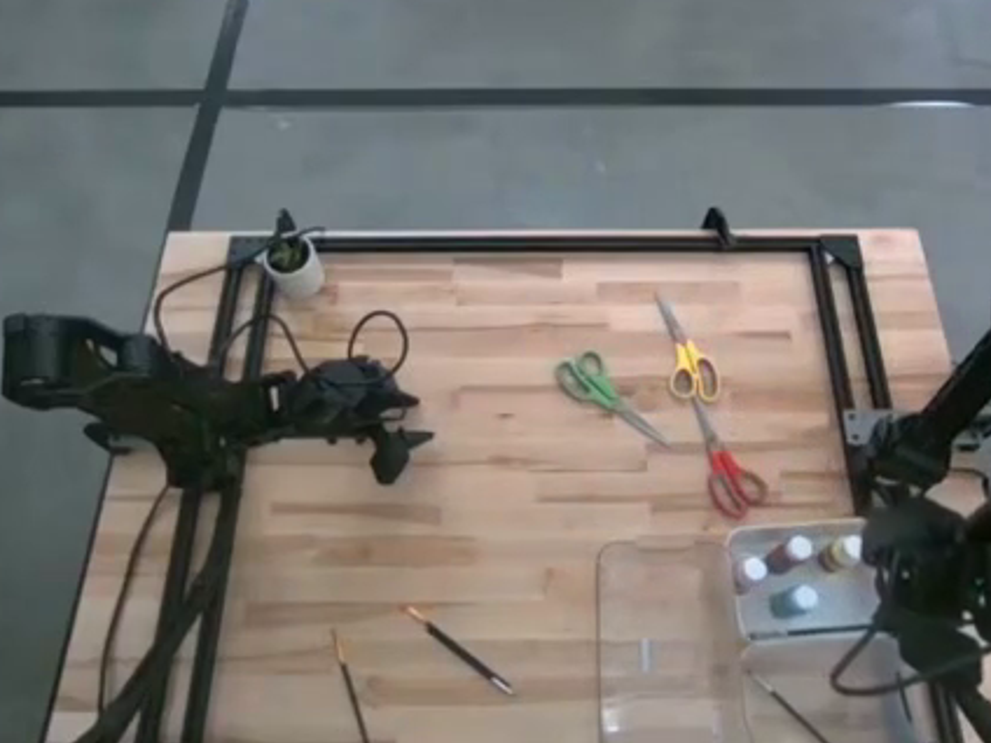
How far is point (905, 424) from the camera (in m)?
0.896
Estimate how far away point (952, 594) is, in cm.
62.7
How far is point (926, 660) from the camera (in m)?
0.590
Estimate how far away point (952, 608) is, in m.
0.637
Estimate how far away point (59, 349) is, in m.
0.690
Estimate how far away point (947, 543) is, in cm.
62.7
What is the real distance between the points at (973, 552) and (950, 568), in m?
0.027
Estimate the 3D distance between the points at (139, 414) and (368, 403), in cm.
26.3
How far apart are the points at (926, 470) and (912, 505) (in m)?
0.197
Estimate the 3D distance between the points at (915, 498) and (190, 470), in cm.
81.5
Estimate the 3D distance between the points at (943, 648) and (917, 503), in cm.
15.7
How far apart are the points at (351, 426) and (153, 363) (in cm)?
28.7
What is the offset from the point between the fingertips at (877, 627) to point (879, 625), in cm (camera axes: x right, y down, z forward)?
-0.4, -0.7, -1.4
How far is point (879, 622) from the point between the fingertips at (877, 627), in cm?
2.1
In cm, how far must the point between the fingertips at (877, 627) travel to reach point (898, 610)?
8.2
